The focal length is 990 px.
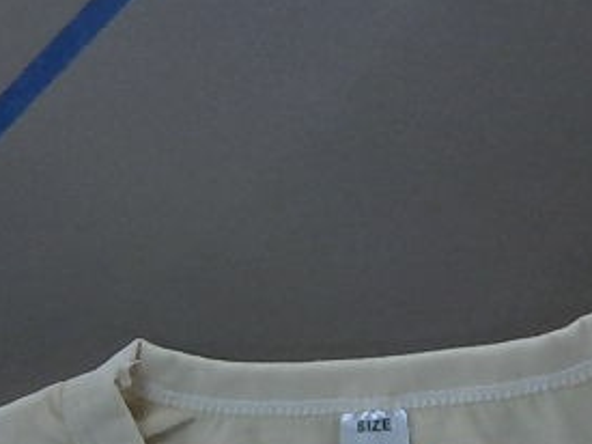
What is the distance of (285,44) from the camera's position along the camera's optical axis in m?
0.316

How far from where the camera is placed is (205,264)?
1.017 ft

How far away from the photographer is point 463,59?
300 millimetres

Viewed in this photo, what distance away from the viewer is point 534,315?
0.927 ft

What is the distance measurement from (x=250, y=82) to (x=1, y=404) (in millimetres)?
126

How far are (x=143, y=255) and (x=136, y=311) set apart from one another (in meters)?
0.017

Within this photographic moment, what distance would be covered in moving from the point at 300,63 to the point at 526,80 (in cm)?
7.0

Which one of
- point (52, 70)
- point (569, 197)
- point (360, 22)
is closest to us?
point (569, 197)

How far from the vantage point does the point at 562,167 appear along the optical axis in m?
0.288

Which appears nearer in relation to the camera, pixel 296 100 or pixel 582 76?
pixel 582 76

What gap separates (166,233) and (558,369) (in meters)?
0.126

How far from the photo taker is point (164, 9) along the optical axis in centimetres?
32.7

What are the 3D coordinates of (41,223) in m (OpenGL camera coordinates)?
(-0.079, -0.001, -0.325)

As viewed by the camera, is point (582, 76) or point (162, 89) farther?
point (162, 89)

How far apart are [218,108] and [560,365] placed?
0.431 ft

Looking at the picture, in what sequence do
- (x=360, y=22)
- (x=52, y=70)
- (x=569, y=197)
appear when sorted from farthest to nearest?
(x=52, y=70)
(x=360, y=22)
(x=569, y=197)

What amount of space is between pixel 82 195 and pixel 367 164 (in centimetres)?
9.1

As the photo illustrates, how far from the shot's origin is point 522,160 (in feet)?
0.954

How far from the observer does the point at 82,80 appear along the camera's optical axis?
33.0 centimetres

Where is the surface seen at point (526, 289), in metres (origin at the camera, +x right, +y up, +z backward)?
(0.067, -0.020, -0.284)

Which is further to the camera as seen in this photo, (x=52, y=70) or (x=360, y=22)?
(x=52, y=70)

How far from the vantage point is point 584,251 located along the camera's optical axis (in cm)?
28.2

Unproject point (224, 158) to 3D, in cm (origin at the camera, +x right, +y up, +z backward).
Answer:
(-2.2, 2.0, -31.4)
